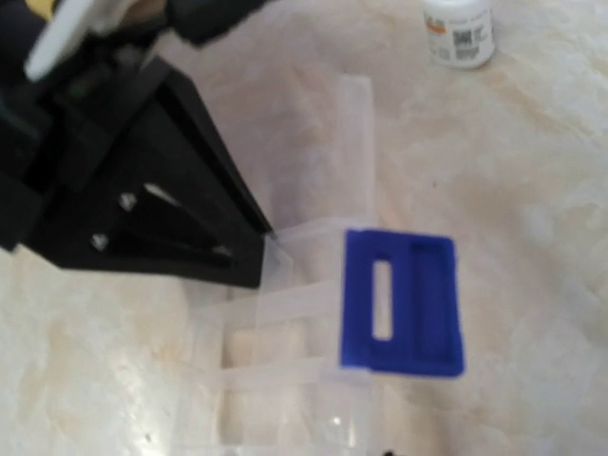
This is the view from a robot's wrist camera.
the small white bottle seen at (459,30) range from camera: 21.2 centimetres.
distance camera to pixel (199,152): 17.1 centimetres.
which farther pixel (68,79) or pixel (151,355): Pixel (151,355).
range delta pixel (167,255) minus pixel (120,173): 3.4 centimetres.
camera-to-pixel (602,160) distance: 18.9 centimetres.
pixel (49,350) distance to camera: 20.6 centimetres.
